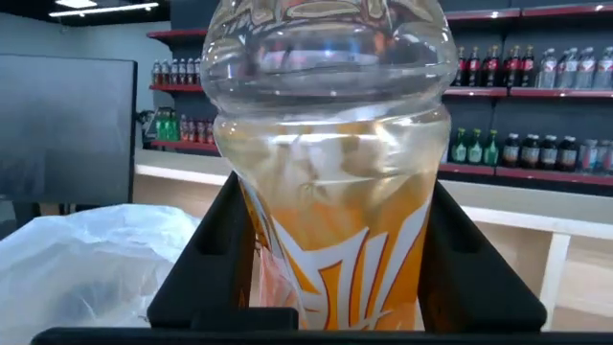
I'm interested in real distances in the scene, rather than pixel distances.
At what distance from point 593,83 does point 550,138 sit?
11.19 inches

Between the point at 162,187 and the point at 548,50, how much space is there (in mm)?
1826

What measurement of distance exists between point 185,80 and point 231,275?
2302mm

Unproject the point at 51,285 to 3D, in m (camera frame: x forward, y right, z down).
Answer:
(0.417, -0.334, 0.149)

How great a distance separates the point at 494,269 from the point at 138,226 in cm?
47.6

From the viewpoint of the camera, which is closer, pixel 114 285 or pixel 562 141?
pixel 114 285

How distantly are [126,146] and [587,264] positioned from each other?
2.529ft

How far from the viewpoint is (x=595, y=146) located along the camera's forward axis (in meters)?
1.500

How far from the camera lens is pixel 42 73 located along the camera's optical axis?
0.599 meters

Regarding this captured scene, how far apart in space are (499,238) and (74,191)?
0.760m

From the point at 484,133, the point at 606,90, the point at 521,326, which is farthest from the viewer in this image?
the point at 484,133

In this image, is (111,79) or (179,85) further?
(179,85)

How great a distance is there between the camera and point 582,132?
1.546 metres

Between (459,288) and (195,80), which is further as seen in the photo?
(195,80)

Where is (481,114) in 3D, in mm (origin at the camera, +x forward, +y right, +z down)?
(1709, 980, -322)

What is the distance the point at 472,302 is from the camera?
67mm

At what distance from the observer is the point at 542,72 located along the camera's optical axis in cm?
148.0

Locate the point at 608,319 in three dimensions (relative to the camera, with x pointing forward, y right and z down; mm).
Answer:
(442, 433, 207)

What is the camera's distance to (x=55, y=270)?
41.4cm

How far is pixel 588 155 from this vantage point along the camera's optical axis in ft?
4.705

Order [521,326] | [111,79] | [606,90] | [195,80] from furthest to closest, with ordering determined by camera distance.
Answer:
[195,80] > [606,90] > [111,79] > [521,326]

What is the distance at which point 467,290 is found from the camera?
0.070 metres

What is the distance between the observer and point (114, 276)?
470mm
